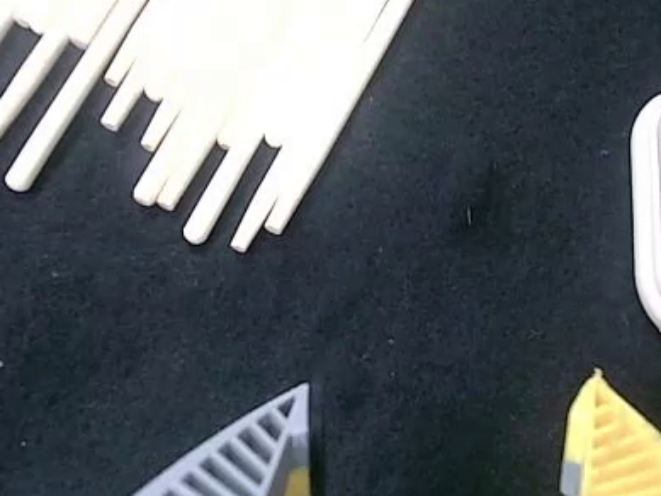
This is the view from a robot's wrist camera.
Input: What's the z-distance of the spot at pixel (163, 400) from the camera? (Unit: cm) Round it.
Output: 17
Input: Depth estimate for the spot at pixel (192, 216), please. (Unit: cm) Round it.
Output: 19
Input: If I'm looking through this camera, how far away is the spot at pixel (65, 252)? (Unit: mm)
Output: 184
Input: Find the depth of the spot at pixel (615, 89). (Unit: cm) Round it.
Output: 20
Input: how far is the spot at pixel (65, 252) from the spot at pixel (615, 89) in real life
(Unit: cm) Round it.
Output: 14
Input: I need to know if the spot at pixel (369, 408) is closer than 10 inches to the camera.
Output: Yep
